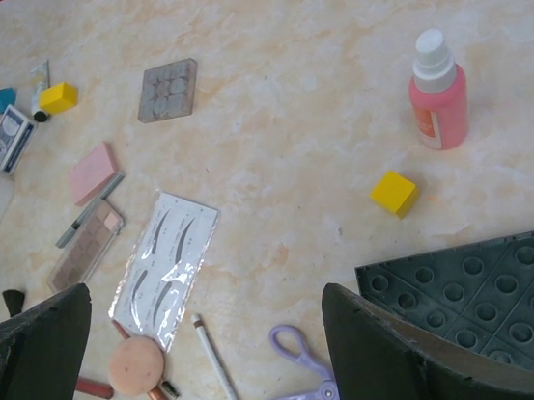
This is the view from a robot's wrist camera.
Turning the camera which way, left or right, would succeed in moving the grey round-celled palette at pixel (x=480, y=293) toward the centre of the frame?
Answer: right
Does the grey round-celled palette appear somewhere other than left of the photo's centre?
Answer: yes
To get closer to the pink bottle at pixel (x=437, y=89), which way should the gripper slide sideways in the camera's view, right or left?
Answer: right
